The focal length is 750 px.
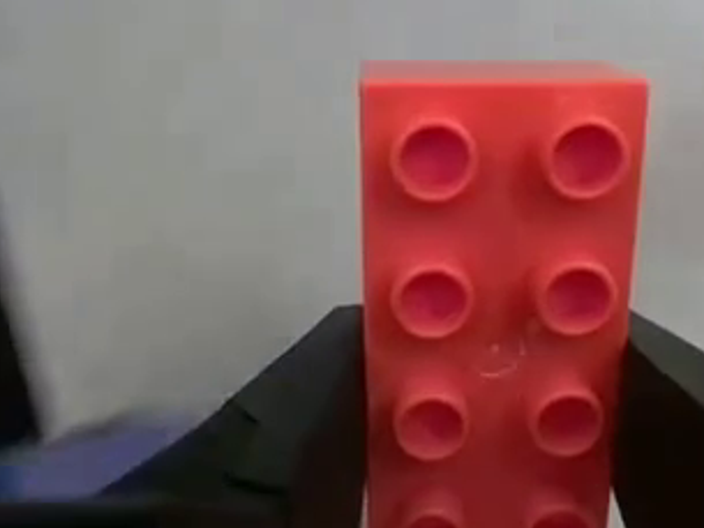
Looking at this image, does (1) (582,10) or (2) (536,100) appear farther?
(1) (582,10)

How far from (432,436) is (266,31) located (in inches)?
9.22

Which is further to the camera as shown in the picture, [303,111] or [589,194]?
[303,111]

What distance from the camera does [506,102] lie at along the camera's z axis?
79mm

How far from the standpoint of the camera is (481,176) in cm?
8.1

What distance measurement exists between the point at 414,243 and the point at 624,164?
0.080 ft

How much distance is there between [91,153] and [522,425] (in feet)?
1.00

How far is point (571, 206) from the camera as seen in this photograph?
81 mm

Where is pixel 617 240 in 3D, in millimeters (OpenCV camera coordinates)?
(30, -3, 82)

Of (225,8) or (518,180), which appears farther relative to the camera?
(225,8)

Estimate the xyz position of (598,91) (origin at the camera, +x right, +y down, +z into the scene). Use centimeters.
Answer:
(2.7, -1.9, 7.8)

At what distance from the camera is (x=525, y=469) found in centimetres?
9.0

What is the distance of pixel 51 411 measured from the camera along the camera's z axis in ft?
1.29

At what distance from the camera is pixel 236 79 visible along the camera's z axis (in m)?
0.30

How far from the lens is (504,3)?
239mm

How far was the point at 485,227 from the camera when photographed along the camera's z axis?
3.24 inches

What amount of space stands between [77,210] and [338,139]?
0.489 feet

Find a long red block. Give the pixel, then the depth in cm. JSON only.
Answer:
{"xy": [504, 310], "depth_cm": 8.5}
